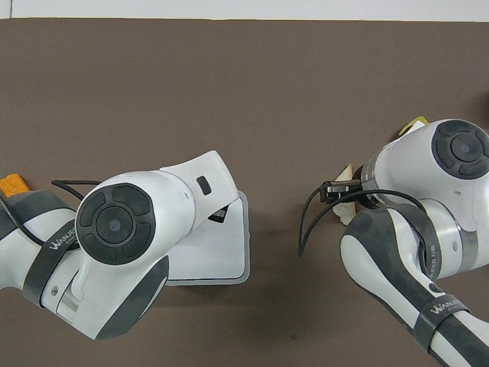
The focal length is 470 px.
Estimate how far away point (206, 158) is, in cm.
52.7
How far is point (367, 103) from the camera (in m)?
0.882
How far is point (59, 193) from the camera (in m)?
0.866
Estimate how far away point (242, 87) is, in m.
0.885
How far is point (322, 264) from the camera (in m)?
0.847
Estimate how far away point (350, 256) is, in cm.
54.5
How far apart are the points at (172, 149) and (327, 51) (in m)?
0.349
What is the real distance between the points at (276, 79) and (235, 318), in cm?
45.1
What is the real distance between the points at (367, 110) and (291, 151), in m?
0.163
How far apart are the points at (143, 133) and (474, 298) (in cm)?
67.2
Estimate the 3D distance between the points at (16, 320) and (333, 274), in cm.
57.3
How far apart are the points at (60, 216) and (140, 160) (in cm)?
42.3
